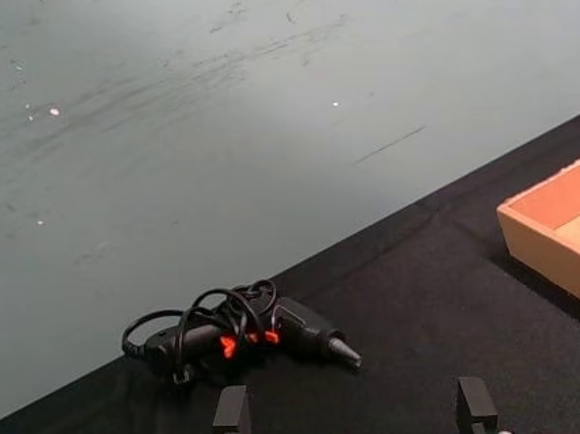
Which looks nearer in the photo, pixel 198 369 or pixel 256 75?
pixel 198 369

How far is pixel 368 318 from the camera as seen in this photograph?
0.363 metres

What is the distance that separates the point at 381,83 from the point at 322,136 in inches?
4.26

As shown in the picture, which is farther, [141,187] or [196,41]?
[141,187]

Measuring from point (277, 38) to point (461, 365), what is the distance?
49.4cm

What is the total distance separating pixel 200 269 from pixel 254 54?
0.970 feet

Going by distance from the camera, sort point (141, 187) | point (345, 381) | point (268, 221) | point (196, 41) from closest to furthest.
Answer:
point (345, 381), point (196, 41), point (141, 187), point (268, 221)

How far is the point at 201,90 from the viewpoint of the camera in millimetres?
666

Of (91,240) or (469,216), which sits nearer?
(469,216)

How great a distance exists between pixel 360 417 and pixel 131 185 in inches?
18.93

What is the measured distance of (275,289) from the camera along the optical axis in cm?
36.8

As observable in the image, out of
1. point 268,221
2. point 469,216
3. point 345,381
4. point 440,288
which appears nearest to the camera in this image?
point 345,381

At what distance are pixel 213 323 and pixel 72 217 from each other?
0.390m

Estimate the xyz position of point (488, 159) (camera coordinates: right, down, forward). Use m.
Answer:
(0.306, -0.089, 0.801)

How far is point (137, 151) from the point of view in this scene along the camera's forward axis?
67.4 centimetres

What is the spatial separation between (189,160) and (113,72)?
0.452 feet

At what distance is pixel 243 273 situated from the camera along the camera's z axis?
764 mm

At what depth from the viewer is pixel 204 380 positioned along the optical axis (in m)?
0.377

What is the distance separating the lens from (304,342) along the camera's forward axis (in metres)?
0.345

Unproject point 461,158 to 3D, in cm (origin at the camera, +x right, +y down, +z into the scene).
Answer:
(25.8, -8.9, 78.6)

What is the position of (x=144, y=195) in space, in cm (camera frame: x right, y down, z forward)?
(-18.3, -2.7, 69.4)

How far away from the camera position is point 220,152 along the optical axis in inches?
27.48

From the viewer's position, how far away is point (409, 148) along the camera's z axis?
760mm
